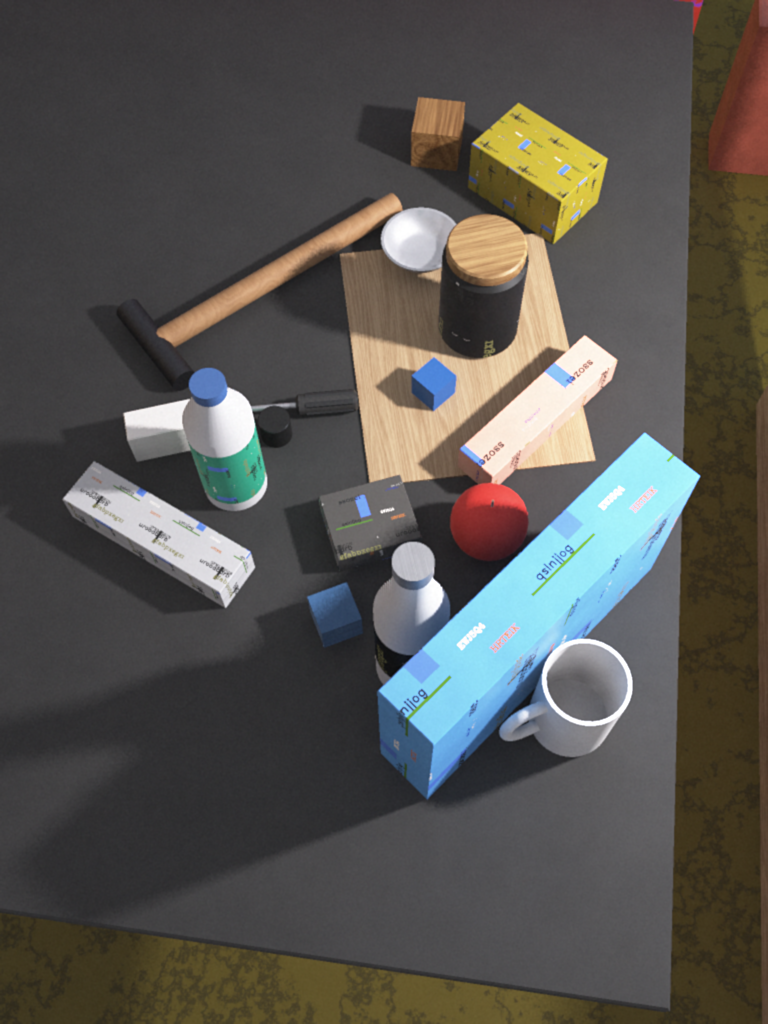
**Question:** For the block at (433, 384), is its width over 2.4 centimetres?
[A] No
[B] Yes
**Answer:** [B]

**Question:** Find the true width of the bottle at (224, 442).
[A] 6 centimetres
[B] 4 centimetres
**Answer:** [A]

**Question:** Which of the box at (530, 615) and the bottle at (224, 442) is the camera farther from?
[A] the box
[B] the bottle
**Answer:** [B]

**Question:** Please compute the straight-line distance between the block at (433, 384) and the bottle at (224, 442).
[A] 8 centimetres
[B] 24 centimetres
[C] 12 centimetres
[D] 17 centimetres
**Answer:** [B]

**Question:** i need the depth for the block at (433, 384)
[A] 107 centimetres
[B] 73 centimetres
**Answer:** [A]

